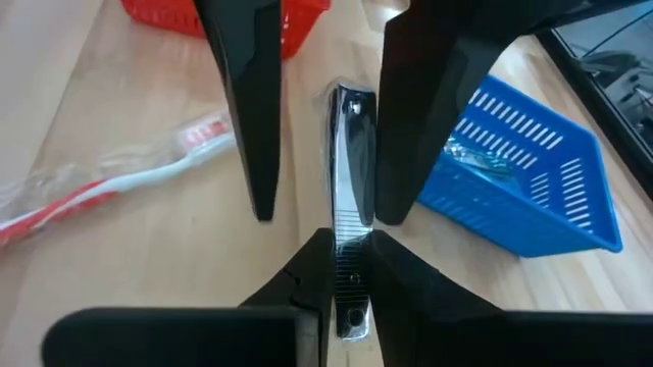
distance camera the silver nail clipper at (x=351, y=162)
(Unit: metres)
around 0.102 metres
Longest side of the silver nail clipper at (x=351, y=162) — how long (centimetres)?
around 7.6 centimetres
